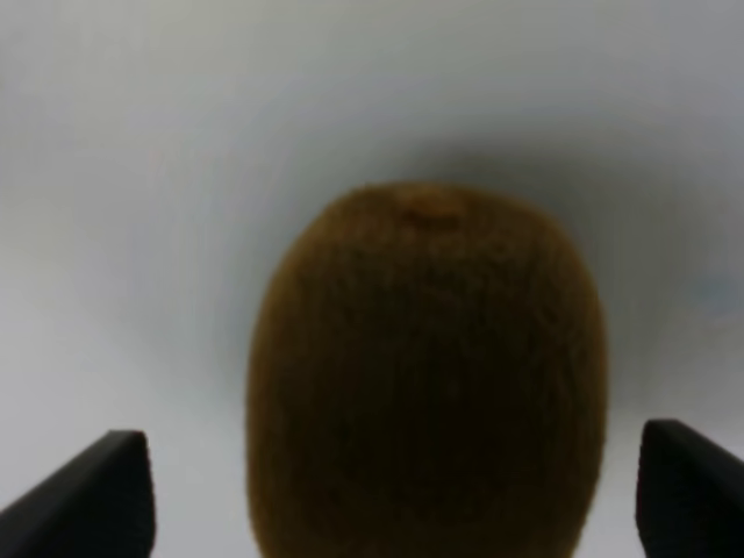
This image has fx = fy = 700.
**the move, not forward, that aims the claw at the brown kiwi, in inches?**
0 right; 1 up

